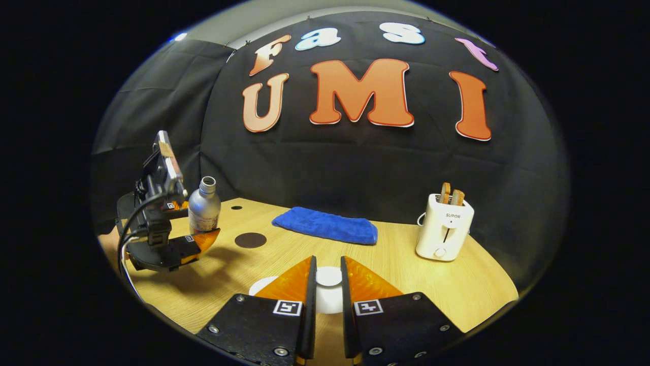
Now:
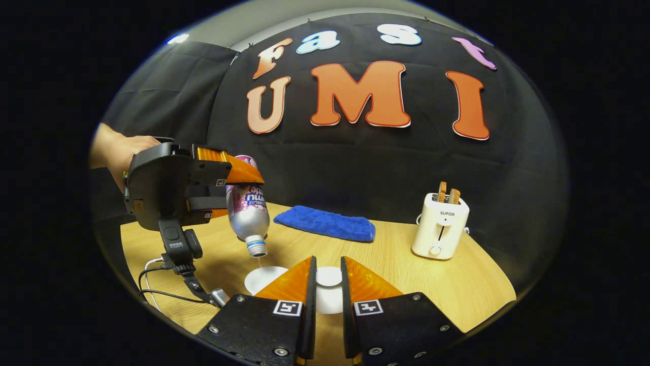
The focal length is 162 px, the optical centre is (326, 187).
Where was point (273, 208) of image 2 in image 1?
[271, 209]
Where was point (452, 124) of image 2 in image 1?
[455, 124]
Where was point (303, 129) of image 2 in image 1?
[302, 128]
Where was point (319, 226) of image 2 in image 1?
[320, 229]
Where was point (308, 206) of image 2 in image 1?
[307, 207]
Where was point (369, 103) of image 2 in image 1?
[372, 102]
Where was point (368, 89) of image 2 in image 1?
[370, 87]
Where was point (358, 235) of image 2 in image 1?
[361, 238]
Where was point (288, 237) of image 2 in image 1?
[288, 240]
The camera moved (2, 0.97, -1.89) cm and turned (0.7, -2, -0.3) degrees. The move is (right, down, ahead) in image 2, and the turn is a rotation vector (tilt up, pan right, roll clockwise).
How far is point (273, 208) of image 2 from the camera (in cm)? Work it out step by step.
Same point in image 1: (271, 209)
Lens distortion: small
With the camera's turn undone = (271, 209) rotated by (-0.7, 2, 0.3) degrees = (277, 210)
Parallax in x = 277 - 273 = 4 px, too small to triangulate
Depth ≈ 73.0 cm
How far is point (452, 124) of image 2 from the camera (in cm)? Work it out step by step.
Same point in image 1: (455, 124)
Lens distortion: too large to triangulate
Depth ≈ 36.2 cm
